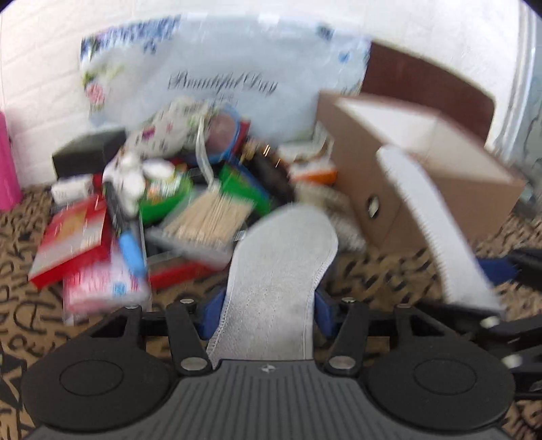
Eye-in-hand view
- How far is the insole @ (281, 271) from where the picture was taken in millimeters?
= 155
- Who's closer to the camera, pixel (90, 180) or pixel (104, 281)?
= pixel (104, 281)
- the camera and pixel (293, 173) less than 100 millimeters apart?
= no
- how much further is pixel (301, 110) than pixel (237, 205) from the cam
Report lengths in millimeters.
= 146
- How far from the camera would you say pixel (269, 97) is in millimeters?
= 369
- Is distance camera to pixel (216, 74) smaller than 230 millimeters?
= no
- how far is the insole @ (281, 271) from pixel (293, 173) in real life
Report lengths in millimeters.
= 222
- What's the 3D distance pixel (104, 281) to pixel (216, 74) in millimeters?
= 322
